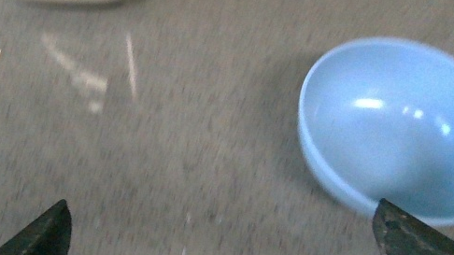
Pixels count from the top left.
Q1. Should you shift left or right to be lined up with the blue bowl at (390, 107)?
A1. right

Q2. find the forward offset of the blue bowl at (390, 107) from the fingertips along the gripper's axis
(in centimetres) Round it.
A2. 18

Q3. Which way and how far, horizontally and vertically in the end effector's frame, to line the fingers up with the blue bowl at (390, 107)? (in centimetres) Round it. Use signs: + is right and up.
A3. (15, -6)

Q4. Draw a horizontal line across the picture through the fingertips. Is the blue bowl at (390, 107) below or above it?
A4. above

